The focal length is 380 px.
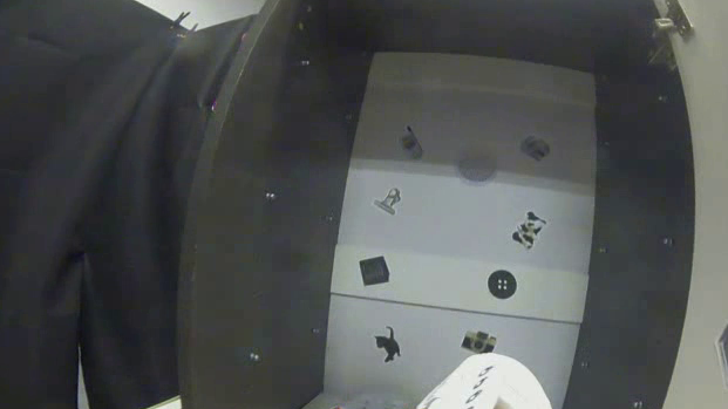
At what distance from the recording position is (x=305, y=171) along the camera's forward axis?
0.41 metres

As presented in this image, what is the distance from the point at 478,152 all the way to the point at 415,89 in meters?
0.15

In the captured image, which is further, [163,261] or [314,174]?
[163,261]

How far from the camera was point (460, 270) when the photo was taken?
0.49 m

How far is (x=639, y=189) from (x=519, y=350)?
0.29 m

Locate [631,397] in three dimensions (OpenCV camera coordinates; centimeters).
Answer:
(23.1, 18.1, 23.2)

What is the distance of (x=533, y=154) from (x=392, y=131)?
0.20 metres

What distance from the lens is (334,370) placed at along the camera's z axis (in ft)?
1.63

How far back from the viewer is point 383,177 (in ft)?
1.78

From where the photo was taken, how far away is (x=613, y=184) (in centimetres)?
39.3

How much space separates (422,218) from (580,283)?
238mm

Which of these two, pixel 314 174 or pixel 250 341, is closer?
pixel 250 341

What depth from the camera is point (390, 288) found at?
504mm

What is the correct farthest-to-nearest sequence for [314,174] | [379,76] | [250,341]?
[379,76] > [314,174] > [250,341]

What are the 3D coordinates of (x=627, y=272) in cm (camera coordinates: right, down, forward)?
(26.1, 6.4, 31.3)

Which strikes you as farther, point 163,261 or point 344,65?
point 163,261

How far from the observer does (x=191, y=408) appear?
22.5 centimetres

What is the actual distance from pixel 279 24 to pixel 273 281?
27.0cm

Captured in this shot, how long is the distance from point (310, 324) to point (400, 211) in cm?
20.9

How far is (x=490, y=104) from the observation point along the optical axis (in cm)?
53.1

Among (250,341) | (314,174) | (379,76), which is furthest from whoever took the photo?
(379,76)

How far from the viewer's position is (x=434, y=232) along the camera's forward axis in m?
0.51

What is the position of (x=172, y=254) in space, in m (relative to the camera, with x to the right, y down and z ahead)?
(-0.369, 0.086, 0.671)
